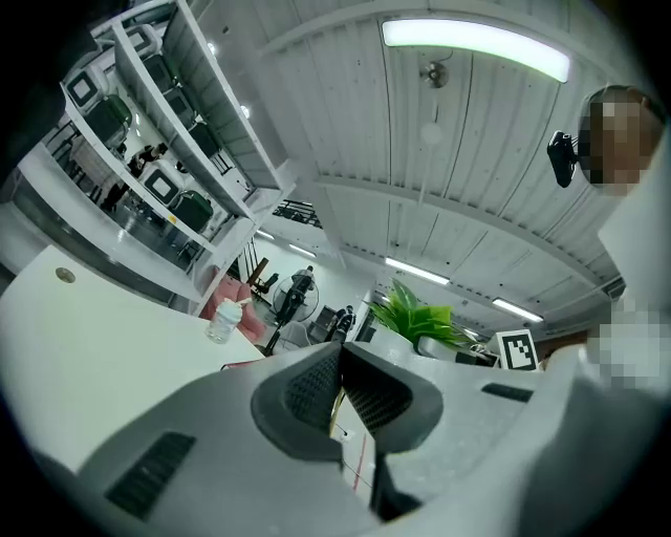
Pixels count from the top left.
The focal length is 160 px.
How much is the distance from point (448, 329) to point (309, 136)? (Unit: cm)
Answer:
roughly 256.7 cm
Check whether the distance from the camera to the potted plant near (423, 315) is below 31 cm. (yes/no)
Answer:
Yes
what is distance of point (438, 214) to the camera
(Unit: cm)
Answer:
192.5 cm or so.
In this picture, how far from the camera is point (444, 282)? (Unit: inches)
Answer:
Roughly 95.6 in.
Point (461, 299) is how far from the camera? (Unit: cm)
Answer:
The camera is 328.4 cm from point (461, 299).
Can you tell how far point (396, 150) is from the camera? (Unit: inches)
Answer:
Depth: 59.3 in.
